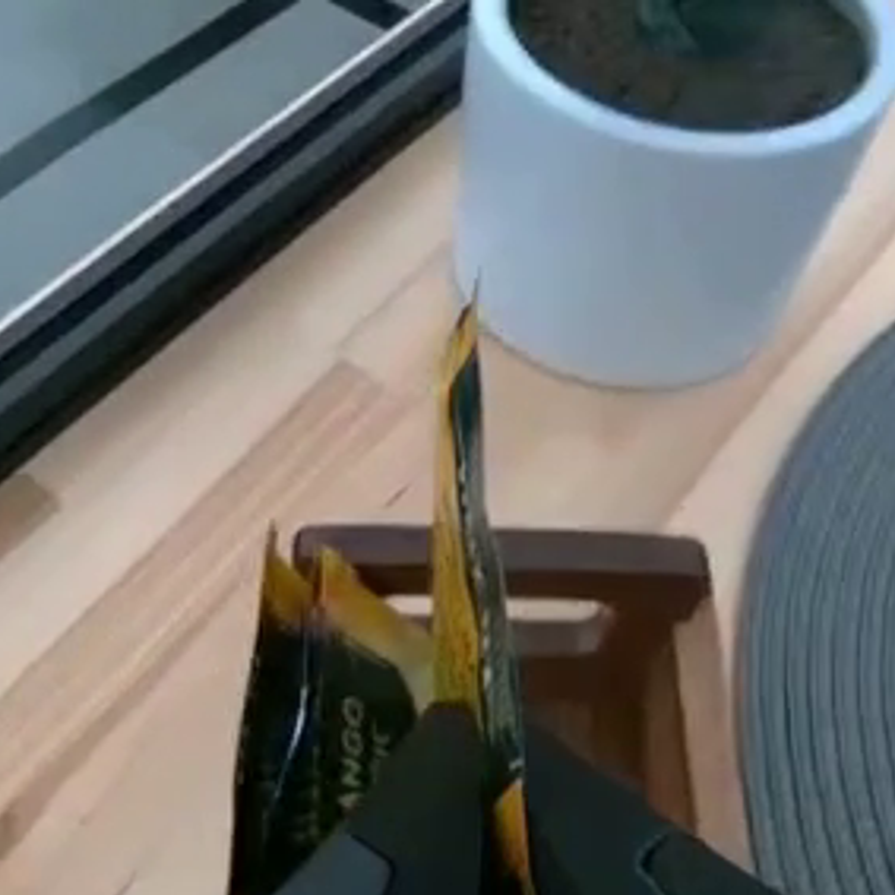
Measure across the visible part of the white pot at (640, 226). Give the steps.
Real span ≈ 8.7 cm
Edges: (463, 194), (842, 194)
Span in pixels = 842 - 463 = 379 px
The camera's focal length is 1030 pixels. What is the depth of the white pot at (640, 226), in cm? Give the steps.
Depth = focal length * real span / span in pixels = 1030 * 8.7 / 379 = 23.6 cm
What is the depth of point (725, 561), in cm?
24.1
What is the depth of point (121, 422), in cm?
25.7
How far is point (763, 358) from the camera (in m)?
0.272
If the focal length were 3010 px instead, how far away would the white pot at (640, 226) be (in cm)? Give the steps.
Depth = focal length * real span / span in pixels = 3010 * 8.7 / 379 = 69.1 cm
